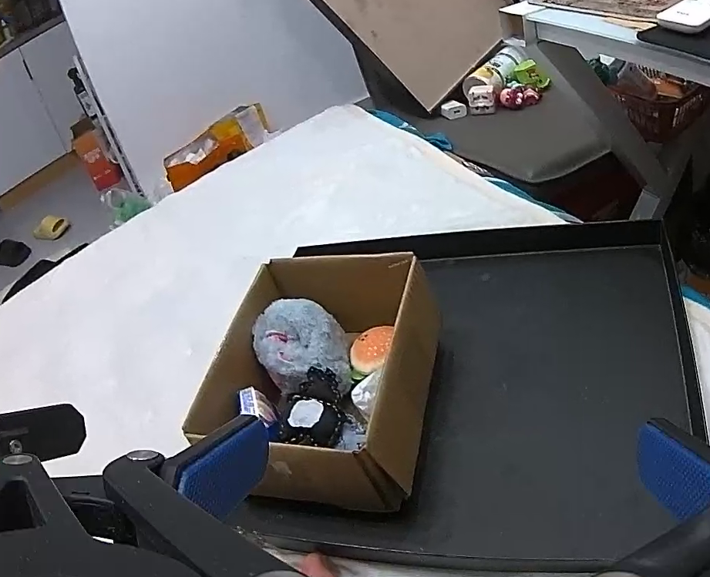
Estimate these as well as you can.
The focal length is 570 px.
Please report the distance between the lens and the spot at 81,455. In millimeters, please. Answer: Looks like 570 mm.
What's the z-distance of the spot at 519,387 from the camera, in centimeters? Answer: Around 47.3 cm.
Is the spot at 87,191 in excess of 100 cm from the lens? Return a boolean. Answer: true
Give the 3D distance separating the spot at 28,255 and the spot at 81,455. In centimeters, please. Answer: 190.4 cm or so.
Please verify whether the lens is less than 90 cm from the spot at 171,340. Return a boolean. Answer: true
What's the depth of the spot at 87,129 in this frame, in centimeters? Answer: That's 222.5 cm.
